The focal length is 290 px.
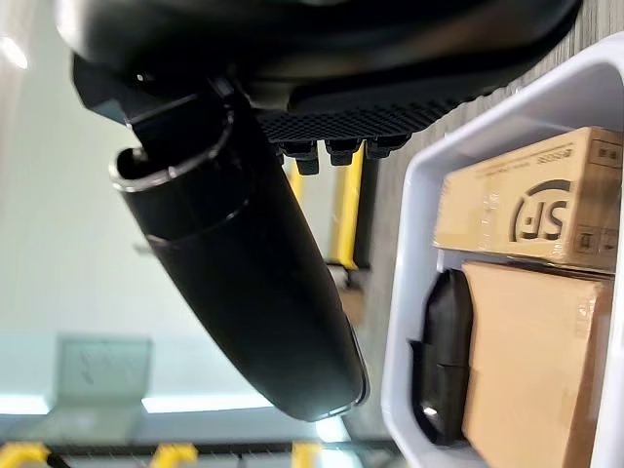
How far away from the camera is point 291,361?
73mm

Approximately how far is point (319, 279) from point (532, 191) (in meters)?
0.24

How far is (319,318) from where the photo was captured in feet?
0.23

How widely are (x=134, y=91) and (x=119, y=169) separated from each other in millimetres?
14

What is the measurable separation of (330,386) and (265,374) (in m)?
0.02

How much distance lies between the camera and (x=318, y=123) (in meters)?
0.07

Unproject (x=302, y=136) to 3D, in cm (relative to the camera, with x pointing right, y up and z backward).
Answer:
(-0.2, 2.7, -7.6)

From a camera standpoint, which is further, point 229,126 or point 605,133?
point 605,133

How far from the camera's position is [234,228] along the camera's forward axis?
53mm

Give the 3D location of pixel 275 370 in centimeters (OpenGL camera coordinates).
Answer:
(-0.9, -3.2, -7.4)

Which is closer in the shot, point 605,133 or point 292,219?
point 292,219

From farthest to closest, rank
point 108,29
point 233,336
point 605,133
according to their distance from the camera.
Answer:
point 605,133
point 233,336
point 108,29

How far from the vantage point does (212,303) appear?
61 mm

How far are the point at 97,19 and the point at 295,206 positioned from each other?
0.138 feet

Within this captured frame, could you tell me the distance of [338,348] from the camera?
7.9cm

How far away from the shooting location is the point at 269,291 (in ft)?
0.20

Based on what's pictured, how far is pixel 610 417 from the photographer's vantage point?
15.6cm

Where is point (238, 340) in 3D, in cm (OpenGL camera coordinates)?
(-1.6, -2.3, -6.7)

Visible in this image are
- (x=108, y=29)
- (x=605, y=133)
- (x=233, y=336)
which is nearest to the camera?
(x=108, y=29)

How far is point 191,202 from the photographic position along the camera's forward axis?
0.164 feet

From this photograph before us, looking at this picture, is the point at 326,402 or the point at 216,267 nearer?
the point at 216,267
